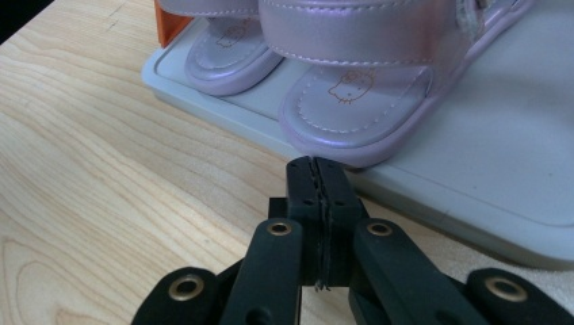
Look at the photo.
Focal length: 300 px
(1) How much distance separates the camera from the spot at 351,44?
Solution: The spot at 351,44 lies at roughly 9.0 cm from the camera.
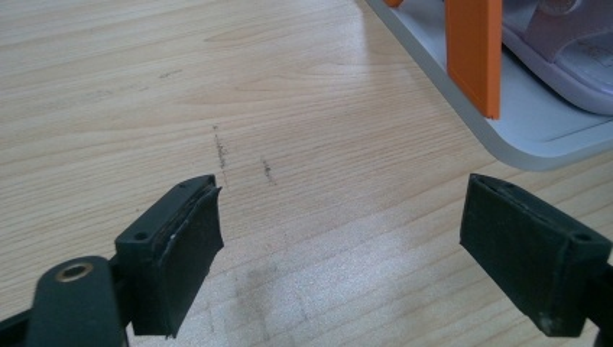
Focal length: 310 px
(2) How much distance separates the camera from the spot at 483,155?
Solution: The spot at 483,155 lies at roughly 16.2 cm from the camera.
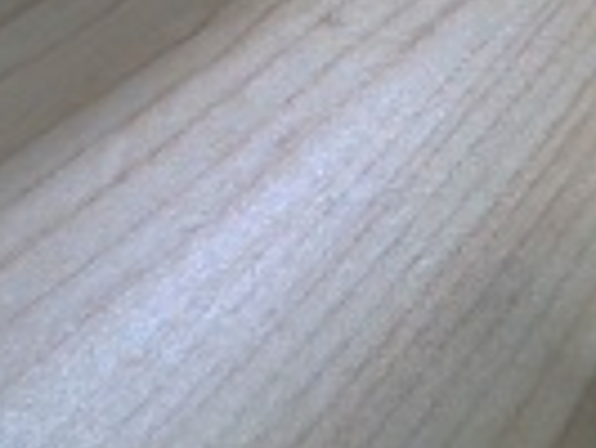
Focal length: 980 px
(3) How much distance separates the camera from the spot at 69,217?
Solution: The spot at 69,217 lies at roughly 10.7 cm from the camera.
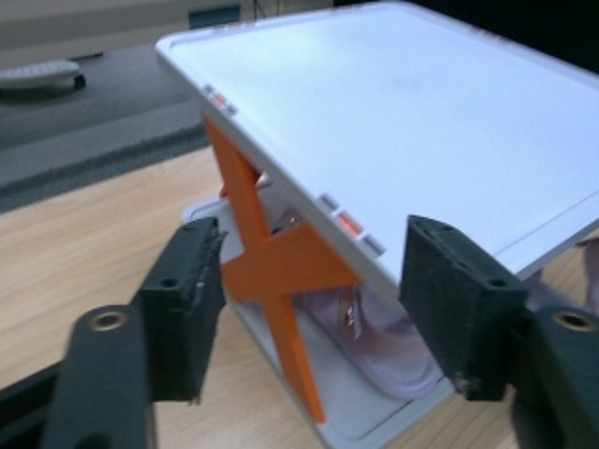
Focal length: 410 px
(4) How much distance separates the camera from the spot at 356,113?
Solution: The spot at 356,113 lies at roughly 22.7 cm from the camera.
